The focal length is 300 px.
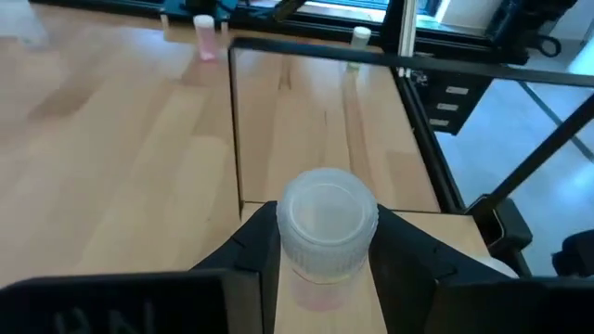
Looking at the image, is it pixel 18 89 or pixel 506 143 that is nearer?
pixel 18 89

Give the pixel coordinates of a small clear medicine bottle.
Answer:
(327, 211)

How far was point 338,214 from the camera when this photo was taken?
0.300 feet

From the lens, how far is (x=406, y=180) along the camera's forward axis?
34.9cm

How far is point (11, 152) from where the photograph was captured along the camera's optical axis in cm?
30.6

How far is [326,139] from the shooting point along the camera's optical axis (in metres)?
0.380

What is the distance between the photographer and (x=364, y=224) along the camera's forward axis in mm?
89

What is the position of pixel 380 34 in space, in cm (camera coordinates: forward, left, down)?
(57.8, -15.7, -26.2)

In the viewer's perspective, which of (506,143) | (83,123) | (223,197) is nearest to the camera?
(223,197)

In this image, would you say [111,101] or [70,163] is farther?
[111,101]

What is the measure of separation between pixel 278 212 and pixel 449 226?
0.692 feet

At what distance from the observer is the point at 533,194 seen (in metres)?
1.508

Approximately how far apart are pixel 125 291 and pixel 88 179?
322 millimetres

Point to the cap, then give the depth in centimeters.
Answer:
(321, 271), 9.1 centimeters

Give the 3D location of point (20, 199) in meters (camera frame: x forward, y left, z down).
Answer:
(0.272, 0.255, 0.027)

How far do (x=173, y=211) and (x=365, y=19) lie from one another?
0.548 m

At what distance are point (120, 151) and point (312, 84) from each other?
0.914 feet

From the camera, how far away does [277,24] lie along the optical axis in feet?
1.842

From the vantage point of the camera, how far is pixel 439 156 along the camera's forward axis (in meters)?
0.380
